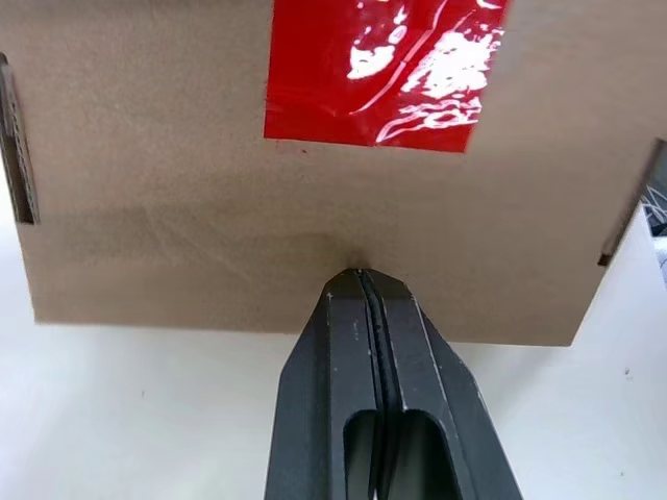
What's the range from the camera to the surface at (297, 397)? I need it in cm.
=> The surface at (297, 397) sits about 6.0 cm away.
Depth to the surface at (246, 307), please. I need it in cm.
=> Roughly 10.1 cm.
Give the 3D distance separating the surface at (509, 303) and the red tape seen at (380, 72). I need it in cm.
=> Roughly 6.4 cm in a straight line.
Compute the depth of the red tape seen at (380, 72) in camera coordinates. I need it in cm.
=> Roughly 7.9 cm from the viewpoint.
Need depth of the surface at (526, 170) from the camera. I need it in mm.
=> Approximately 88 mm.
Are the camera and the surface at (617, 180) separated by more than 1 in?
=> Yep.
